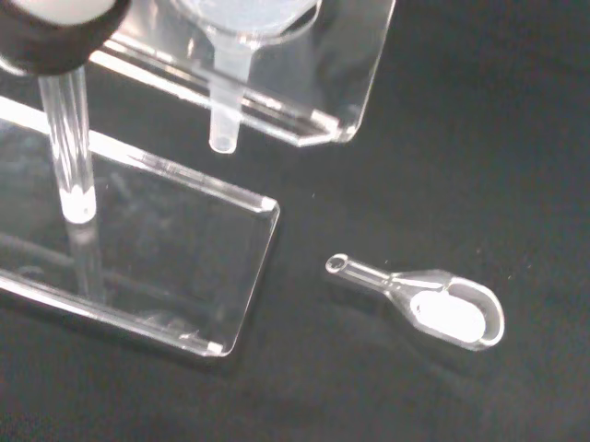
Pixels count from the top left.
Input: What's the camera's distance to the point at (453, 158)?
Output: Approximately 0.390 meters.
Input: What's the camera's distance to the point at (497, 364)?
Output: Approximately 0.326 meters.
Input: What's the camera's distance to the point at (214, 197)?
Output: Approximately 0.324 meters.
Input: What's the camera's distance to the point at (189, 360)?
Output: Approximately 0.280 meters.
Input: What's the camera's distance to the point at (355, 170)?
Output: Approximately 0.362 meters.
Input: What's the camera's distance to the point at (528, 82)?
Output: Approximately 0.449 meters.
